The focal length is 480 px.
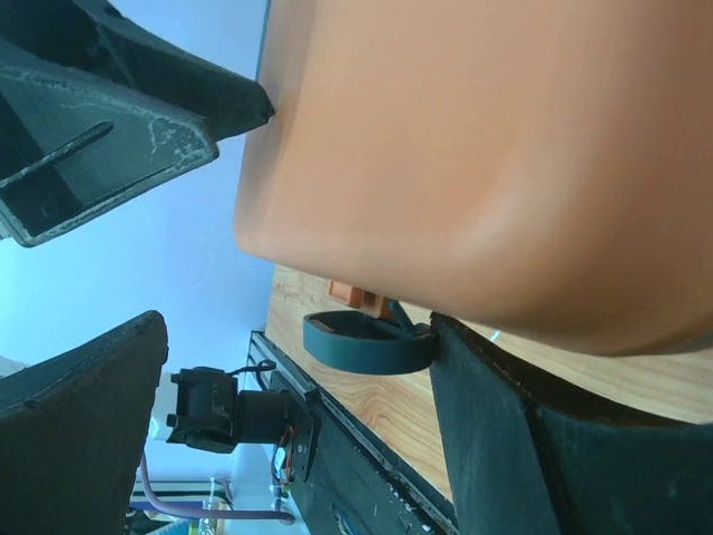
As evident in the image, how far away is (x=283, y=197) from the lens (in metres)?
0.147

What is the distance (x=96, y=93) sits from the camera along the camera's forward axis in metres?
0.138

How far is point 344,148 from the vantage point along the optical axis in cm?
10.3

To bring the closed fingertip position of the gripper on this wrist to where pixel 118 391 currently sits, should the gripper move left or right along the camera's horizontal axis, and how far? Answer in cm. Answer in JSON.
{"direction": "left", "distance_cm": 3.6}

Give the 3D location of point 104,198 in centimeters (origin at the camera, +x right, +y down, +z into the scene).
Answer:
(-8.8, -2.4, 15.9)

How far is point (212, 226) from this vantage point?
2.725 ft

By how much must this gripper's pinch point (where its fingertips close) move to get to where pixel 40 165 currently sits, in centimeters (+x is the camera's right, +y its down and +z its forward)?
(-8.9, -5.3, 0.7)

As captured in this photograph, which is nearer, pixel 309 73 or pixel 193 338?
pixel 309 73

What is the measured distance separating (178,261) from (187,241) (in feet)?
0.127

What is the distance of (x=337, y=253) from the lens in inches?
4.03

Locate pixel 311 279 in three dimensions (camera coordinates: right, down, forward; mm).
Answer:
(-58, 15, 599)

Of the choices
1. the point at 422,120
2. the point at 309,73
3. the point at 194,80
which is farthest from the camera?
the point at 194,80

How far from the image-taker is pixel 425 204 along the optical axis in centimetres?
7.0

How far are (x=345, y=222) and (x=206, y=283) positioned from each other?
0.788m

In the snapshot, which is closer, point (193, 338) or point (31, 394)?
point (31, 394)

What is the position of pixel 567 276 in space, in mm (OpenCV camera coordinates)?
(22, 1, 53)

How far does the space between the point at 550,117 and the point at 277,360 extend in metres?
0.673

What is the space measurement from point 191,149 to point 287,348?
1.761ft

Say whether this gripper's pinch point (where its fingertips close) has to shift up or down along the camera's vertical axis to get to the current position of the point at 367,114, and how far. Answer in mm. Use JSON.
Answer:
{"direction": "up", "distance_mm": 47}

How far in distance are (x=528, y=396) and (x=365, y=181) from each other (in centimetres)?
4.7

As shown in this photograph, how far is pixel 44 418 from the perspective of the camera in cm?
7.9

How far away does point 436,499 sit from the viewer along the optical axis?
31.4 centimetres

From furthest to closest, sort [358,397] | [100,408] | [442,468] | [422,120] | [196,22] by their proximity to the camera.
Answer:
[196,22], [358,397], [442,468], [100,408], [422,120]

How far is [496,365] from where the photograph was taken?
0.099 metres

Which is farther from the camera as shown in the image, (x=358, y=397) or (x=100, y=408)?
(x=358, y=397)

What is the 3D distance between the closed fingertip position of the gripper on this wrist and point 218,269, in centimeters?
73.2

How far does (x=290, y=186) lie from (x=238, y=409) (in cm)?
46.9
